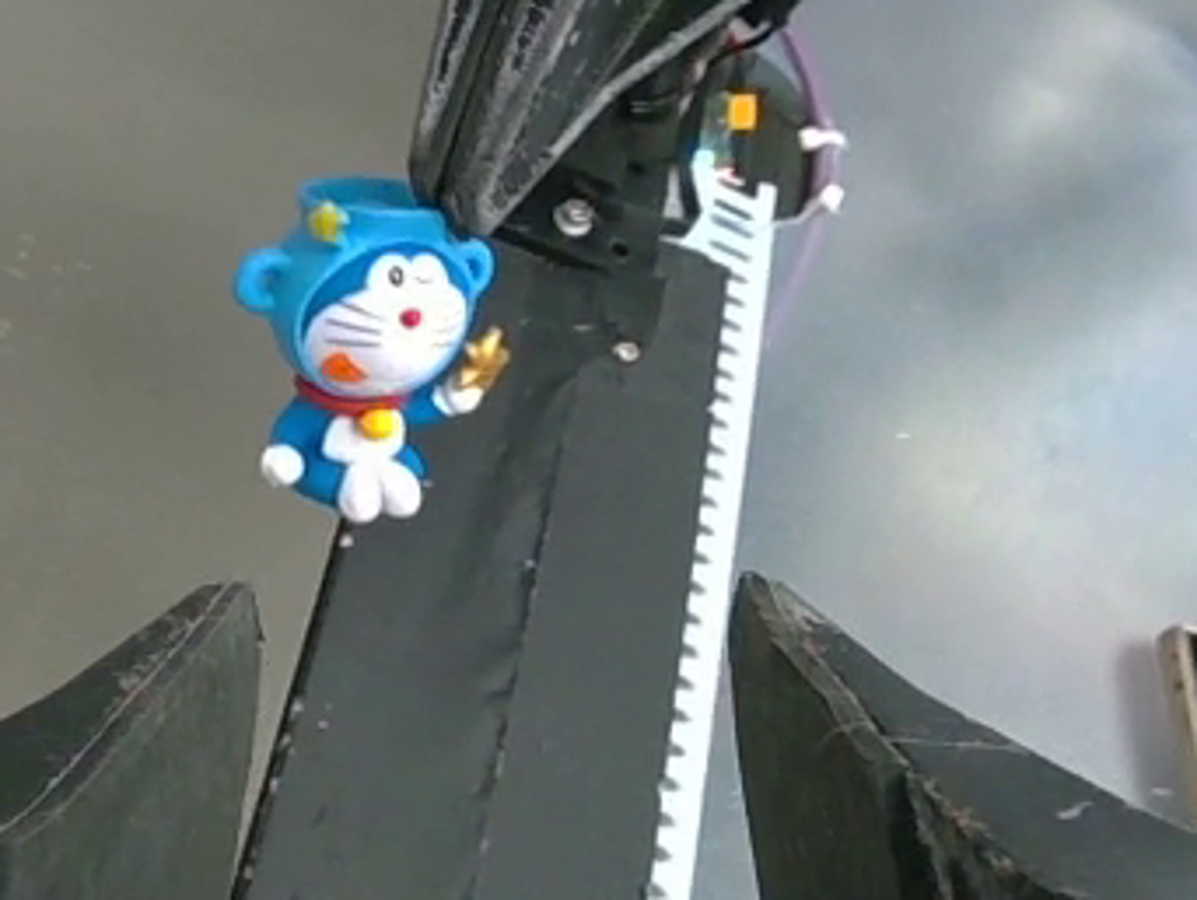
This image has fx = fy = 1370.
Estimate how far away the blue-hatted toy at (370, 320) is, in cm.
19.4
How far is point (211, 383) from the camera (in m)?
0.416
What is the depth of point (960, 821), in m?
0.082
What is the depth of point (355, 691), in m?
0.390
